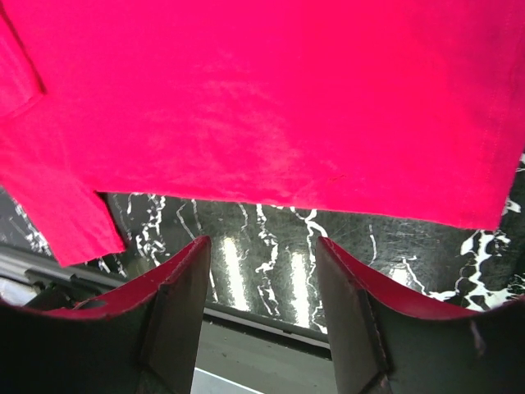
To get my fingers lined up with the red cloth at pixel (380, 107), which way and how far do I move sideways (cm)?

Right: 7.9 centimetres

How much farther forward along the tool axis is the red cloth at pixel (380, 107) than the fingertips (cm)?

About 10.4 centimetres

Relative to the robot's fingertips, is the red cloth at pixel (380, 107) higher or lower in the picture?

Higher

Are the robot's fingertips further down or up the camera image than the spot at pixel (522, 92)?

Down

